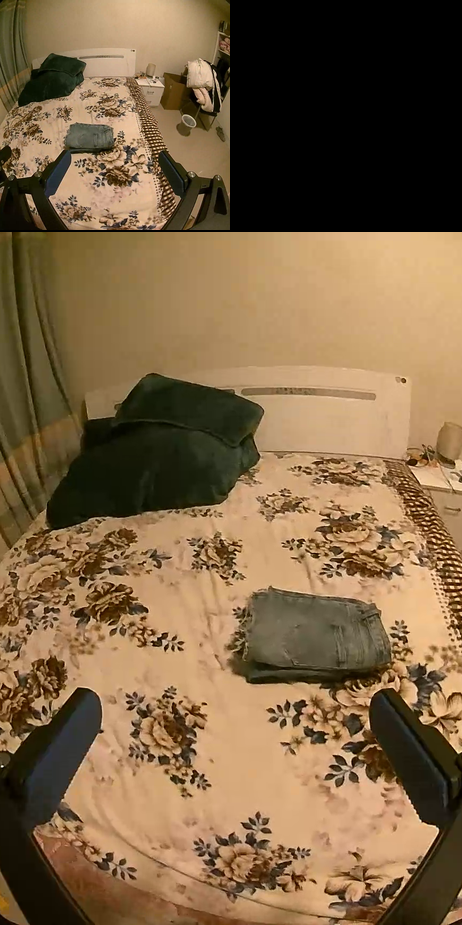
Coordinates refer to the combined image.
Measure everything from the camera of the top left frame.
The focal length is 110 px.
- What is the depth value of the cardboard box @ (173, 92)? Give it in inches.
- About 63.2 inches.
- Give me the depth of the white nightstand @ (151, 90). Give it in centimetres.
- Depth: 161.9 centimetres.
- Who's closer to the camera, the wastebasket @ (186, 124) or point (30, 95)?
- Point (30, 95) is the nearer one.
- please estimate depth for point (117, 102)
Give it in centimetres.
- I'd say 111.6 centimetres.
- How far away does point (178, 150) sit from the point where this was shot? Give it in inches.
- 49.1 inches or so.
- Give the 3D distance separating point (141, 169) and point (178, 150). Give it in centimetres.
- approx 96.9 centimetres
